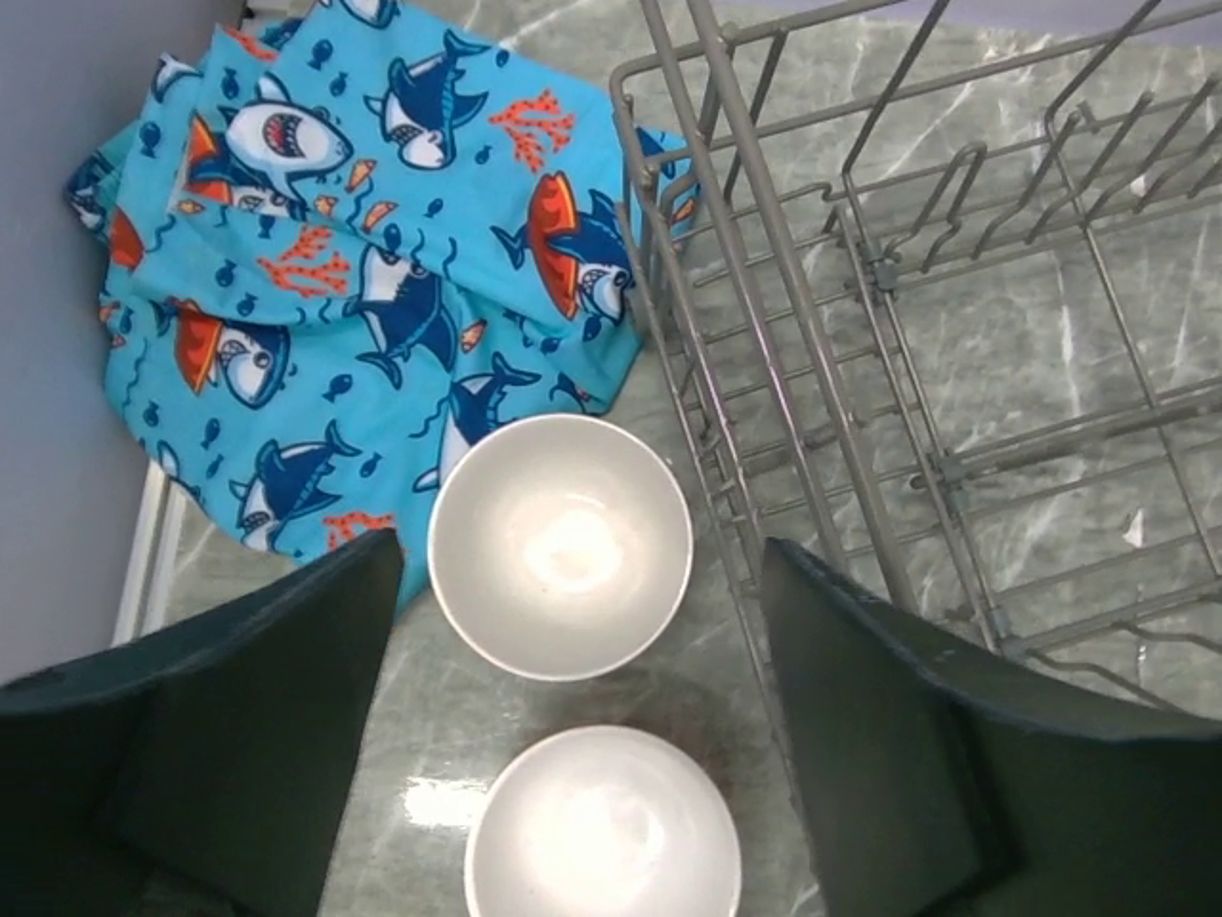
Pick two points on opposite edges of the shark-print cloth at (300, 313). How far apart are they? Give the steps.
Actual span ≈ 29.6 cm
Edges: (153, 457), (550, 71)
Apparent span = sqrt((550 - 153)^2 + (457 - 71)^2) = 554 px
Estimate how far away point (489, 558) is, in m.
0.362
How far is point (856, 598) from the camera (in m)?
0.109
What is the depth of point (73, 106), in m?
0.367
